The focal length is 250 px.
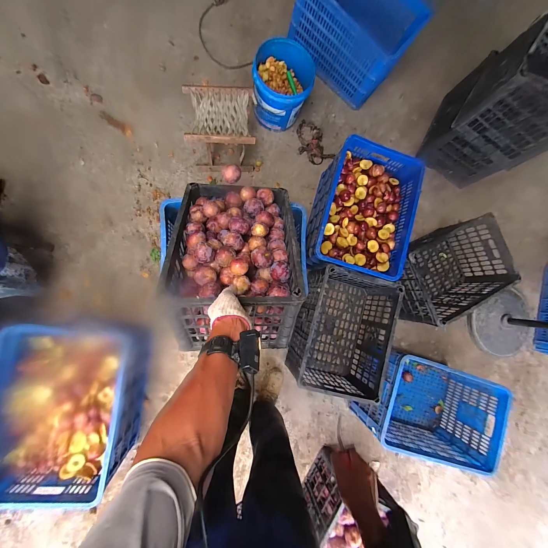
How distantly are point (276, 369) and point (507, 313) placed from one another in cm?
133.3

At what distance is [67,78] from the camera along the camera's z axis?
120.3 centimetres

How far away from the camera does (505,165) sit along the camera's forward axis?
3.861 ft

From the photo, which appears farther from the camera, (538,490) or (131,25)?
(538,490)

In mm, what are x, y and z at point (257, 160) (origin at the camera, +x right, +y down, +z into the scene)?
(-84, -590, 1288)

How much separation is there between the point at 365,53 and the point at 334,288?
50.31 inches

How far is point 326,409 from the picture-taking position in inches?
49.48

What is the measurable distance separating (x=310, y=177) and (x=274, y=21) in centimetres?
93.9

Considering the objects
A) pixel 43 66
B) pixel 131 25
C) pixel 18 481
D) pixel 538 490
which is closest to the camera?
pixel 18 481

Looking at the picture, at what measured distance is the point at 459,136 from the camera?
1.191 metres

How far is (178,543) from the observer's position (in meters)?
0.215

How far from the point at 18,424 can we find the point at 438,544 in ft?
6.607

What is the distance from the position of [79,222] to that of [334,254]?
1.144 m

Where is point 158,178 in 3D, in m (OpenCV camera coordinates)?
(-0.556, -0.459, 1.198)

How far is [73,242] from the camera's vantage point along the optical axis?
1.097 meters

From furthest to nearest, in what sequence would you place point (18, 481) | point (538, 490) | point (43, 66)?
point (538, 490)
point (43, 66)
point (18, 481)

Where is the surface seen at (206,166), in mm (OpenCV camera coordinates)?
(-331, -527, 1217)

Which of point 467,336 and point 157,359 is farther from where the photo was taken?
point 467,336

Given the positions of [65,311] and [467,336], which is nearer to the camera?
[65,311]

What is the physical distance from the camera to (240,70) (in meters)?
1.312

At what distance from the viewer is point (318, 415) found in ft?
4.139

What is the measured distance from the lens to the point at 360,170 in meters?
1.149

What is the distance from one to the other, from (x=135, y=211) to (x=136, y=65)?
765 millimetres
